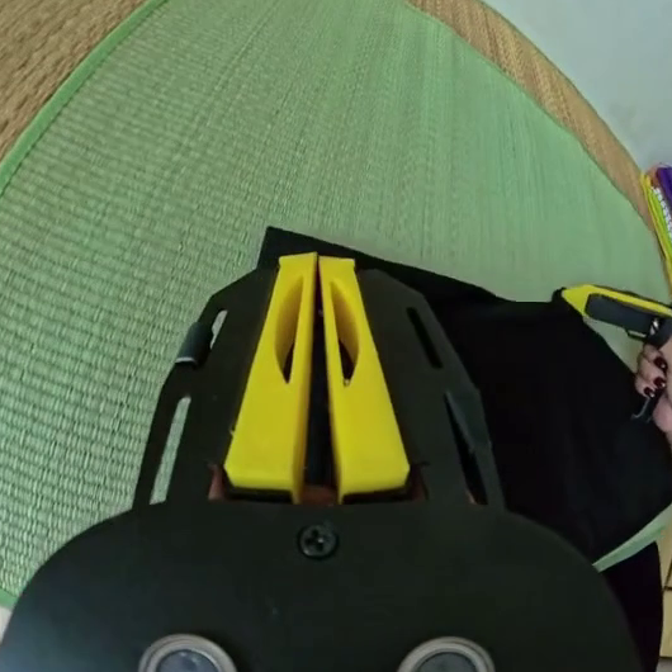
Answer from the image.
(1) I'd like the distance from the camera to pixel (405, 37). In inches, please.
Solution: 15.9in
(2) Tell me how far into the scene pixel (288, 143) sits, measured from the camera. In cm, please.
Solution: 28.6cm
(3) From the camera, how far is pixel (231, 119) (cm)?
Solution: 26.2cm
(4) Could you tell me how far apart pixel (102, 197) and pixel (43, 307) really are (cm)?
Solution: 8.7cm
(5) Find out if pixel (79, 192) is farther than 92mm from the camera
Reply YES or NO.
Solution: YES
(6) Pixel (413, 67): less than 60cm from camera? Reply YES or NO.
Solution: YES
